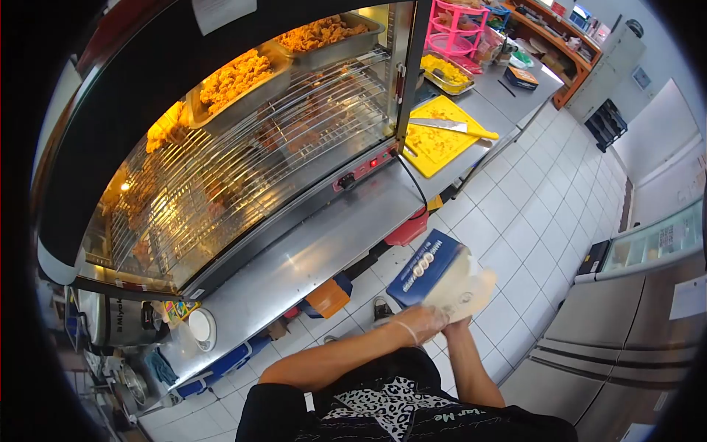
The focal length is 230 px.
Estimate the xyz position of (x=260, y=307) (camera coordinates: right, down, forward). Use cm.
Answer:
(-36.4, 27.1, 59.0)

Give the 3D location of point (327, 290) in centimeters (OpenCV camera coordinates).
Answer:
(-25.1, 35.4, 106.4)

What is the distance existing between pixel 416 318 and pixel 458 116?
0.75m

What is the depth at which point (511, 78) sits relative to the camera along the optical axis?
0.89 meters

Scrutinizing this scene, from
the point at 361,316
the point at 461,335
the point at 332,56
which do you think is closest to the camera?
the point at 332,56

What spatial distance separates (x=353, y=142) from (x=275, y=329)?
1128 mm

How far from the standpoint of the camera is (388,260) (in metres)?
1.48

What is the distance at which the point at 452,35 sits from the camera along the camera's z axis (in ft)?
2.50

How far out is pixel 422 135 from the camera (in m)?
0.75

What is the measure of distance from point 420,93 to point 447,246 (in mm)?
698

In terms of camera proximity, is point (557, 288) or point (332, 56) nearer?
point (332, 56)

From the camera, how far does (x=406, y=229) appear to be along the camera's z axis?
1.21 m

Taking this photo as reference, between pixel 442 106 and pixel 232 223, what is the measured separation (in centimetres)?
85.0

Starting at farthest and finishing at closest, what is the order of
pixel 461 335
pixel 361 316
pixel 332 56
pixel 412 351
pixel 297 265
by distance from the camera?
pixel 361 316 → pixel 297 265 → pixel 412 351 → pixel 461 335 → pixel 332 56

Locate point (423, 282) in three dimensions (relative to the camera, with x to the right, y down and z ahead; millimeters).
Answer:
(92, 131, 451)

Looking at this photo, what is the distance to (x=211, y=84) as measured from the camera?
324mm

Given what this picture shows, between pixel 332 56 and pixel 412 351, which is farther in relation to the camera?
pixel 412 351

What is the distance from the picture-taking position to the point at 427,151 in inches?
28.91

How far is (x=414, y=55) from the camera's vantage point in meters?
0.36

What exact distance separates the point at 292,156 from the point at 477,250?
1361 millimetres

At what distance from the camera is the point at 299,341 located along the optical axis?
4.448 ft

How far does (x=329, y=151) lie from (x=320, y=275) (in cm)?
35.0
